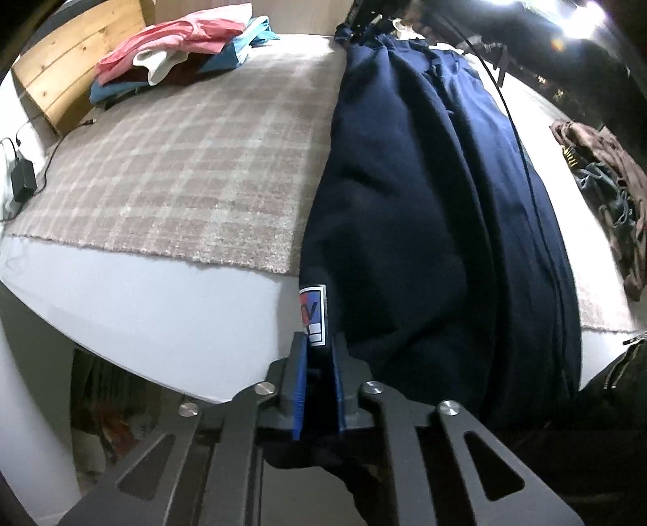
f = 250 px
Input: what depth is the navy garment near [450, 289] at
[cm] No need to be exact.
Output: 13 cm.
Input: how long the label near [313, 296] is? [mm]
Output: 30 mm.
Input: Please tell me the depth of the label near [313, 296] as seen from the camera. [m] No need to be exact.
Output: 0.12 m.
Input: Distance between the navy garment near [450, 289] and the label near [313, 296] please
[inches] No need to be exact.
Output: 3 in.
